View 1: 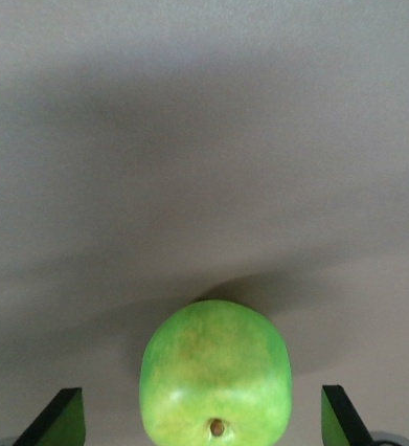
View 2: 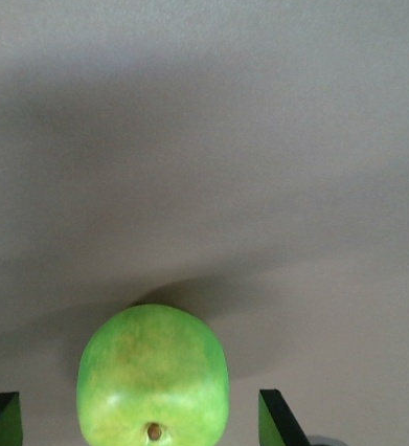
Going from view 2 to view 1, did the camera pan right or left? left
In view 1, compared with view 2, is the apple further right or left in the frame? right
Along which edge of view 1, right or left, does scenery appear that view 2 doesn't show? left
